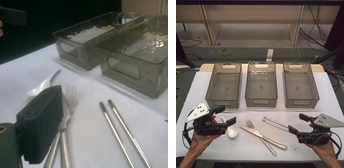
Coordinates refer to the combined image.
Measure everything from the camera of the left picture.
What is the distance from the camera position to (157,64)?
0.226 m

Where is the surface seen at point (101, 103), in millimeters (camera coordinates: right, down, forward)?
(34, 37, 288)

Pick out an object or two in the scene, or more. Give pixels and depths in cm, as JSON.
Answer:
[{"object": "chopsticks", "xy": [116, 132], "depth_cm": 23.2}, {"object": "fork", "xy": [69, 96], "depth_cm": 32.7}]

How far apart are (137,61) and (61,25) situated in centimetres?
73.1

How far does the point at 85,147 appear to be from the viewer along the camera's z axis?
226 mm

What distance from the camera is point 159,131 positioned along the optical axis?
21.7 cm

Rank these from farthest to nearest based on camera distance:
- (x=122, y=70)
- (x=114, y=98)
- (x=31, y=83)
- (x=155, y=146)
1. (x=31, y=83)
2. (x=122, y=70)
3. (x=114, y=98)
4. (x=155, y=146)

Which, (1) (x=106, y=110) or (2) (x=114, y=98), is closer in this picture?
(1) (x=106, y=110)

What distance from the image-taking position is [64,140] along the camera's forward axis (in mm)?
238

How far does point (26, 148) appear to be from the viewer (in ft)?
0.224

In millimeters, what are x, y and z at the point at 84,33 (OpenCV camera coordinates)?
(5, -176, 531)

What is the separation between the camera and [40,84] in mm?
385

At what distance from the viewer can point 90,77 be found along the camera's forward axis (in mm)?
374

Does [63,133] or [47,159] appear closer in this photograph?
[47,159]

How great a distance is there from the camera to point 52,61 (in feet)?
1.601

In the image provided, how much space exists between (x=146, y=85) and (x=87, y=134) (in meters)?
0.135

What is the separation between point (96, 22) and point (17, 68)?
0.305 m

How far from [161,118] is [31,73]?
360mm
